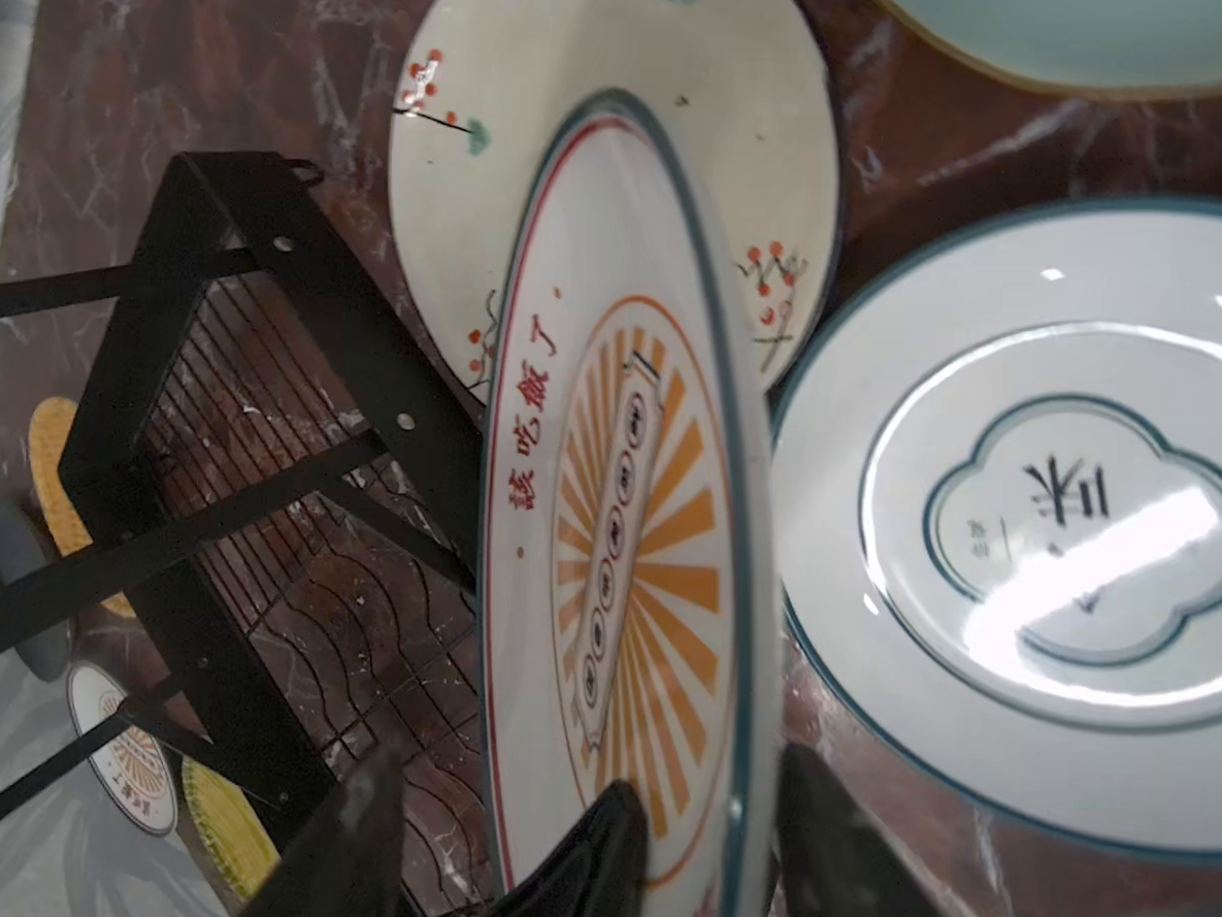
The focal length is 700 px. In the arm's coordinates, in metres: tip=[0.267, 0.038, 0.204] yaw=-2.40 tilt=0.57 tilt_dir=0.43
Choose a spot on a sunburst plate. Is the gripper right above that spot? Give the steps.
Sunburst plate: pixel (635, 525)
Where the gripper would land: (859, 391)
Offset right in the picture ≈ -0.017 m
Offset up in the picture ≈ 0.008 m, ignoring height (the point only appears below the landing spot because of the viewpoint)
Picture right, in the arm's axes = (cos(yaw), sin(yaw)) = (cos(-2.40), sin(-2.40)) = (-0.737, -0.675)
Picture up, in the arm's axes = (-sin(yaw), cos(yaw)) = (0.675, -0.737)
Move = offset right * picture right + offset up * picture up = -0.017 * (-0.737, -0.675) + 0.008 * (0.675, -0.737) = (0.018, 0.006) m
New position = tip + move = (0.267, 0.038) + (0.018, 0.006) = (0.285, 0.044) m
Length of the move = sqrt(0.018^2 + 0.006^2) = 0.019 m
Lined up (within 0.02 m)? 0.019 < 0.02, so yes
